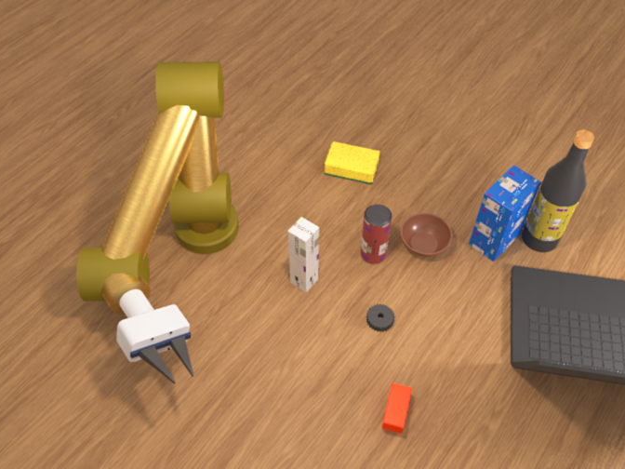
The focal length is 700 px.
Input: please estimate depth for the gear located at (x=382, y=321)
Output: 1.33 m
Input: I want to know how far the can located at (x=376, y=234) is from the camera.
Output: 1.34 m
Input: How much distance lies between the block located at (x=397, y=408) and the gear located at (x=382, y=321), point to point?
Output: 0.18 m
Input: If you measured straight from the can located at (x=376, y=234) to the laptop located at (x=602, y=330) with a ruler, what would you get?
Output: 0.46 m
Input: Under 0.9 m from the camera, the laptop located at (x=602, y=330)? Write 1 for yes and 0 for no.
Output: 0
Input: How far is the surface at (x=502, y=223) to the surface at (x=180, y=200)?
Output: 0.61 m
